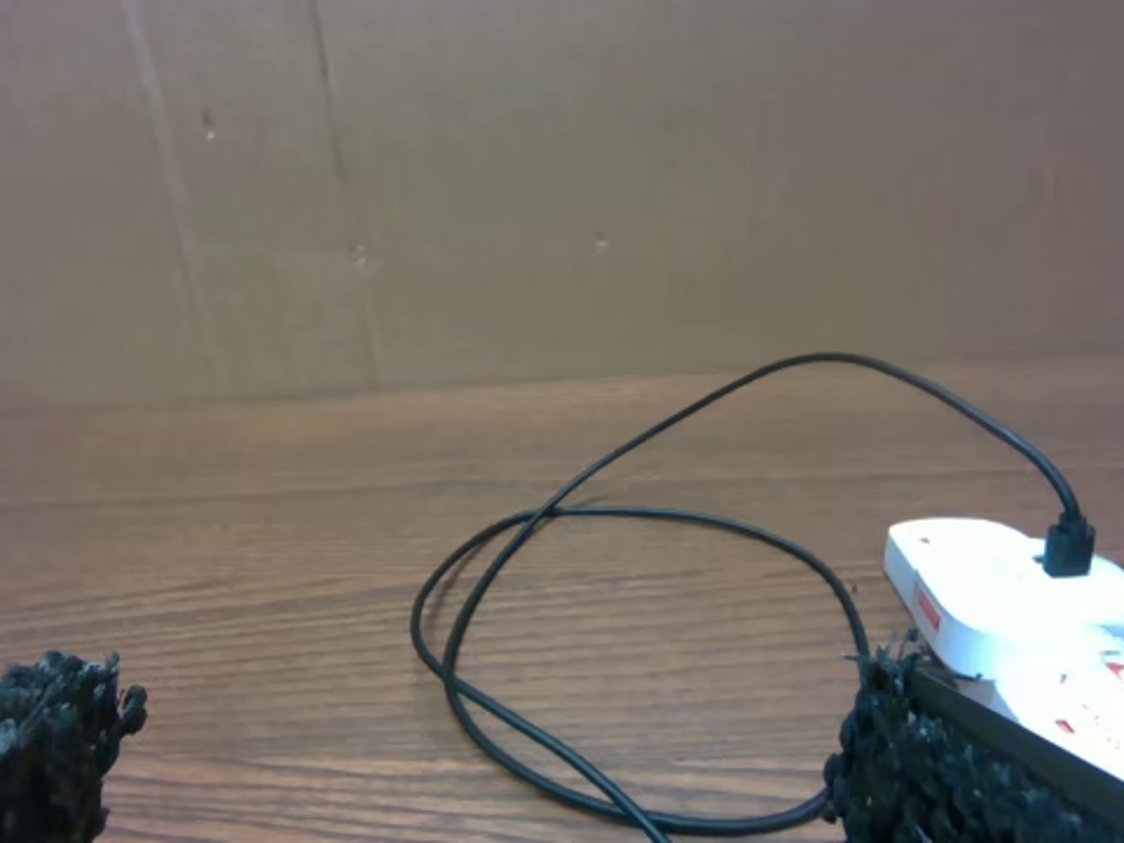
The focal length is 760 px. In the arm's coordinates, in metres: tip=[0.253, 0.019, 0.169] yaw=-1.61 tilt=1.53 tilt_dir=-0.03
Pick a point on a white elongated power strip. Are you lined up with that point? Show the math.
White elongated power strip: at (1036, 633)
Spot straight below the gripper: below the picture
Gap right in the picture ≈ 0.182 m
Gap up in the picture ≈ 0.137 m
Picture right, in the arm's axes = (cos(yaw), sin(yaw)) = (cos(-1.61), sin(-1.61)) = (-0.039, -0.999)
Picture up, in the arm's axes = (-sin(yaw), cos(yaw)) = (0.999, -0.039)
Move = gap right · picture right + gap up · picture up = 0.182 · (-0.039, -0.999) + 0.137 · (0.999, -0.039) = (0.130, -0.187) m
Target = tip + move = (0.253, 0.019) + (0.130, -0.187) = (0.383, -0.168) m
Length of the move = √(0.130² + (-0.187)²) = 0.228 m
Lined up (within 0.02 m)? 0.228 ≥ 0.02, so no
